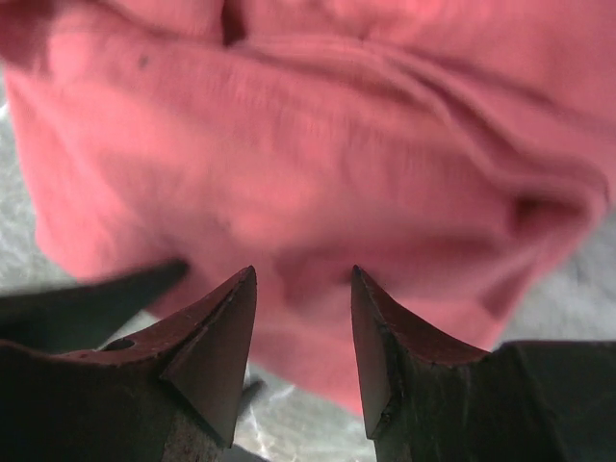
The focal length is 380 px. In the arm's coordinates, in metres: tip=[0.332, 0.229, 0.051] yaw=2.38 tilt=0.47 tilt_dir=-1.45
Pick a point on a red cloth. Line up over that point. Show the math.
Red cloth: at (424, 141)
Spot straight below the gripper: (313, 259)
Offset right in the picture ≈ 0.037 m
Offset up in the picture ≈ 0.055 m
Picture right, in the arm's axes = (cos(yaw), sin(yaw)) = (cos(2.38), sin(2.38)) = (-0.724, 0.690)
Picture up, in the arm's axes = (-sin(yaw), cos(yaw)) = (-0.690, -0.724)
Move = offset right · picture right + offset up · picture up = 0.037 · (-0.724, 0.690) + 0.055 · (-0.690, -0.724) = (-0.065, -0.014) m
Goal = tip + move = (0.332, 0.229) + (-0.065, -0.014) = (0.267, 0.215) m
Distance to move = √((-0.065)² + (-0.014)²) = 0.066 m
Lined up before the move (within 0.02 m)? 0.066 ≥ 0.02, so no
